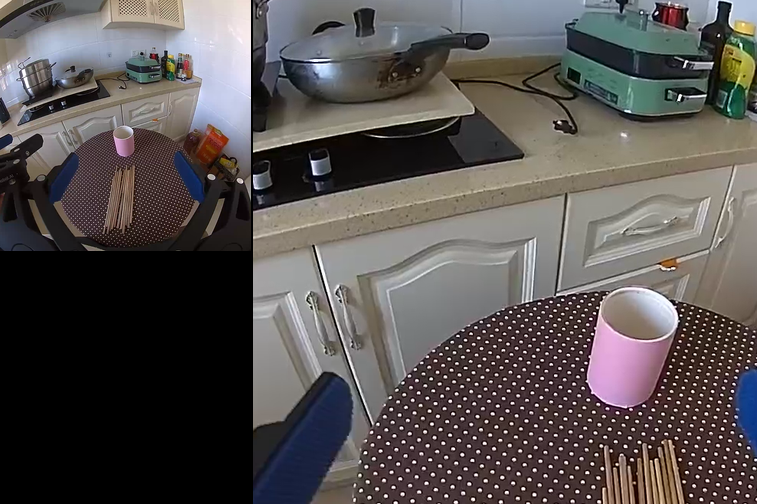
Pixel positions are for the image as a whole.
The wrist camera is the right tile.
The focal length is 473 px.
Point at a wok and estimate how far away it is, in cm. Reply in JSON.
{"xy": [371, 66], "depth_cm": 65.5}
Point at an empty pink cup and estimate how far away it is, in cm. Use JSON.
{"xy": [631, 358], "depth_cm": 44.7}
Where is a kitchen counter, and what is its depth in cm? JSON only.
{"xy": [555, 173], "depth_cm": 74.1}
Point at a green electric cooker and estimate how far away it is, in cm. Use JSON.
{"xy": [635, 66], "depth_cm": 88.3}
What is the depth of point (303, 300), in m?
0.656
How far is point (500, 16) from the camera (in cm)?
110.1
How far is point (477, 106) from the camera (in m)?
0.968
